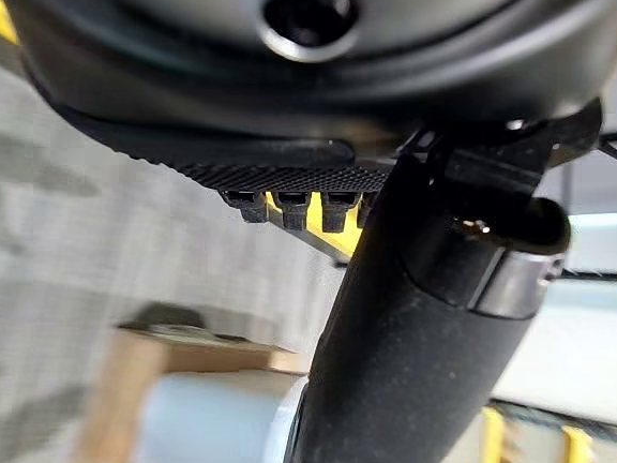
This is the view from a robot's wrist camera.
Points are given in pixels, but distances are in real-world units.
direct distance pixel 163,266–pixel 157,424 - 322 millimetres
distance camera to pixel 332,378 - 82 millimetres
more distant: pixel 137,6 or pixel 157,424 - pixel 157,424
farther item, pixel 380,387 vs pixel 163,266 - pixel 163,266
